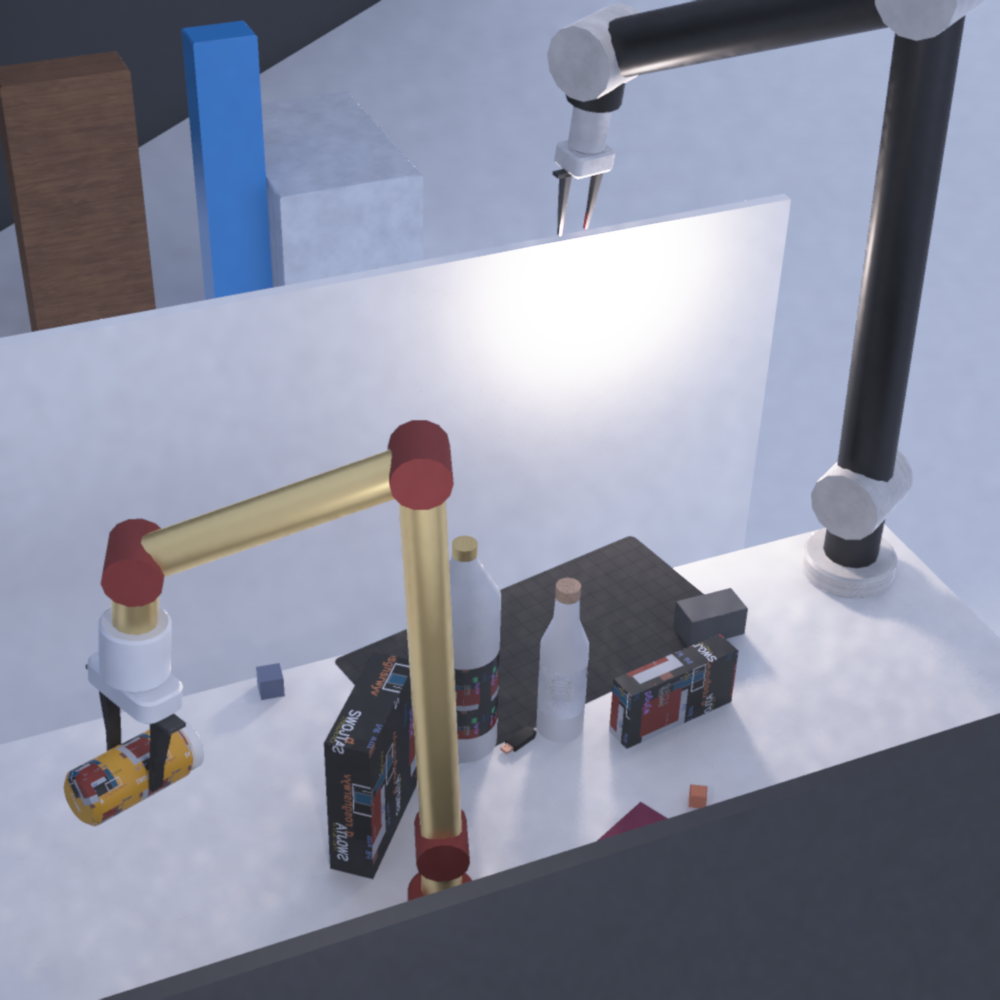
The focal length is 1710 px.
- the box located at (672, 690) span: 0.18 m
- the block located at (710, 616) camera range: 2.30 m
